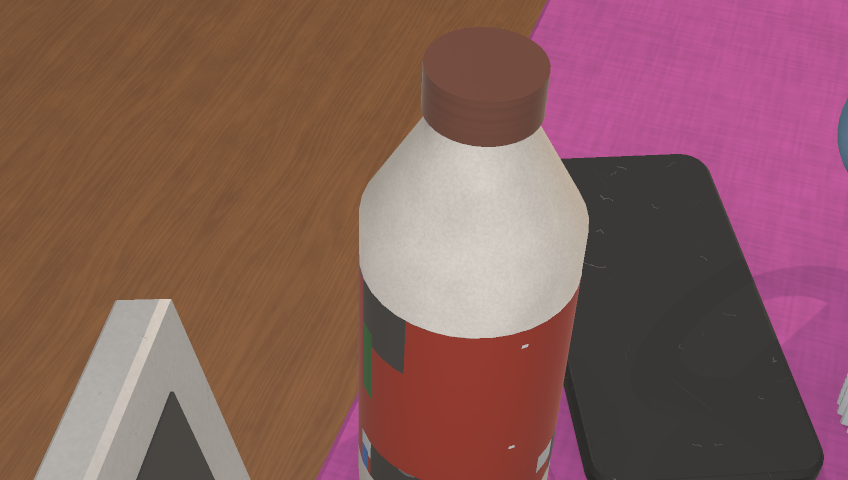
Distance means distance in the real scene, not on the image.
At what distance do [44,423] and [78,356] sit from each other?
0.092 meters

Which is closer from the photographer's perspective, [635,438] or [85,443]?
[85,443]

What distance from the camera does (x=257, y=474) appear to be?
1278 mm

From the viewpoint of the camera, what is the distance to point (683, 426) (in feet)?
1.365

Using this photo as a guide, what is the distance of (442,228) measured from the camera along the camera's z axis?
0.313m

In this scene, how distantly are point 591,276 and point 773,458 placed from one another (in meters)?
0.093

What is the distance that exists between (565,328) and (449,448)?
0.047 meters

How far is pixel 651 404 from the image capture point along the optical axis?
1.385ft

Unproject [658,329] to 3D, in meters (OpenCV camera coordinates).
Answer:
(0.080, 0.031, 0.447)

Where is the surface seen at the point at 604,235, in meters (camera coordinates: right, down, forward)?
(0.066, -0.002, 0.480)

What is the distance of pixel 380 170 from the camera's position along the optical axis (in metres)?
0.336

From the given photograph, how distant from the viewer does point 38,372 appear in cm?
136.2

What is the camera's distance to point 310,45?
1807 millimetres

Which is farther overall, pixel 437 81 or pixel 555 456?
pixel 555 456

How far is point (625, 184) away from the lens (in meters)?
0.502

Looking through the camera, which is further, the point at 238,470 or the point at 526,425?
the point at 526,425

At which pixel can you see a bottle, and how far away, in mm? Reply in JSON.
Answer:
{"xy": [468, 273], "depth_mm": 315}

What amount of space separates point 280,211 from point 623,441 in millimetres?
1174
